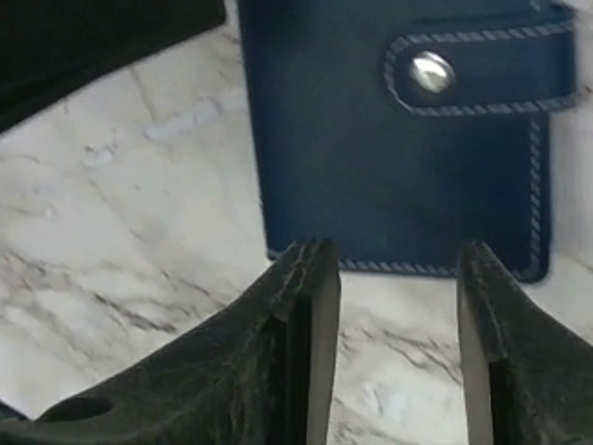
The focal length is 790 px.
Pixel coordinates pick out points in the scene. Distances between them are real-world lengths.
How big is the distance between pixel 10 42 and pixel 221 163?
0.092 metres

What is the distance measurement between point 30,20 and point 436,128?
86 millimetres

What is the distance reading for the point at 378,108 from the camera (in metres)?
0.182

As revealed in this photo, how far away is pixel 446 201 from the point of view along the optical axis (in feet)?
0.607

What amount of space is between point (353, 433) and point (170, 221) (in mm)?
84

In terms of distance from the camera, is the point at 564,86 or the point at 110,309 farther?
the point at 110,309

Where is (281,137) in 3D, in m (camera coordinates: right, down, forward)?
(-0.003, -0.021, 0.198)

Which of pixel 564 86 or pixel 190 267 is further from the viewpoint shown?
pixel 190 267

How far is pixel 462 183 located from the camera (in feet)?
0.596

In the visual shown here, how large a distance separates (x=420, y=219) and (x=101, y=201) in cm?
11.0

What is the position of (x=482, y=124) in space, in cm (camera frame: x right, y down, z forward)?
(4.2, -2.2, 17.3)

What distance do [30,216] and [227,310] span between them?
0.176 metres

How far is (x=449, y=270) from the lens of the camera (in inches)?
7.57

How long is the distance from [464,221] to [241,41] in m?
0.071

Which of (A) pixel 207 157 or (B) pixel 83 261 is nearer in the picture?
(A) pixel 207 157

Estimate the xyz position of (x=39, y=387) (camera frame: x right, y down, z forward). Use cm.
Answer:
(-8.8, 5.7, 30.0)

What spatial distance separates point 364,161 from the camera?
7.48 inches

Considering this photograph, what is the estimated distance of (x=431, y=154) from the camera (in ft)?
0.595

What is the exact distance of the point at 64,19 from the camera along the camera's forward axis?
14.5 centimetres

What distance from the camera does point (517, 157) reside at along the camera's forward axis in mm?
173

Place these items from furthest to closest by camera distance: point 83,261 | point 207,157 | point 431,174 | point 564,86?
1. point 83,261
2. point 207,157
3. point 431,174
4. point 564,86

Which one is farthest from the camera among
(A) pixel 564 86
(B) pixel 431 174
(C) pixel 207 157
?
(C) pixel 207 157

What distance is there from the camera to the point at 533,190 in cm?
17.5
